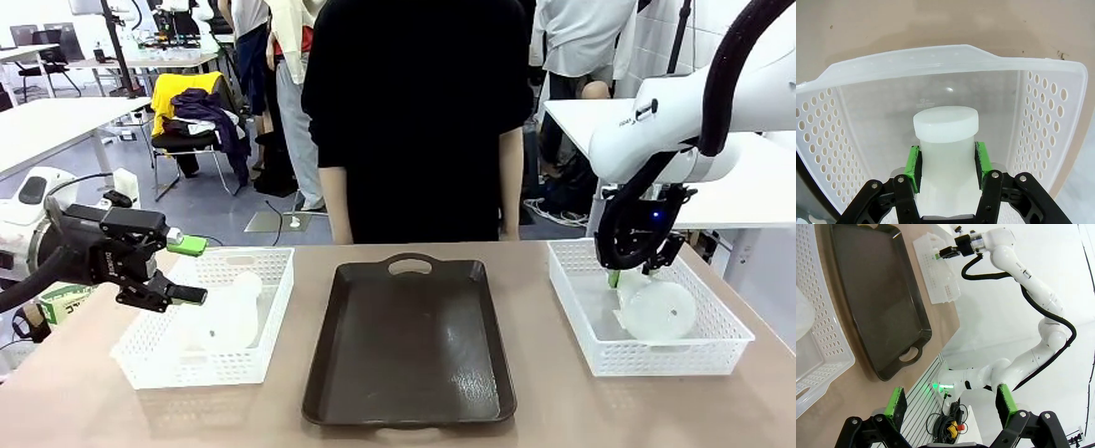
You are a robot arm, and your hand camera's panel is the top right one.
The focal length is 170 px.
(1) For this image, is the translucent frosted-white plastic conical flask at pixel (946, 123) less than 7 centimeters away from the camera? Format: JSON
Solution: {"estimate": false}
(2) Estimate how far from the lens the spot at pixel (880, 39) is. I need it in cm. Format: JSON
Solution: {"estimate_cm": 13.3}
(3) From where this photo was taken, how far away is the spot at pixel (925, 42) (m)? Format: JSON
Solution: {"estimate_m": 0.136}
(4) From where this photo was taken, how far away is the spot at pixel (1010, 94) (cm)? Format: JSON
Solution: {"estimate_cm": 15.7}
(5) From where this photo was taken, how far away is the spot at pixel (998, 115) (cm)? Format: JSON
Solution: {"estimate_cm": 16.7}
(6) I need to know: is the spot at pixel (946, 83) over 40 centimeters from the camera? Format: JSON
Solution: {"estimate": false}
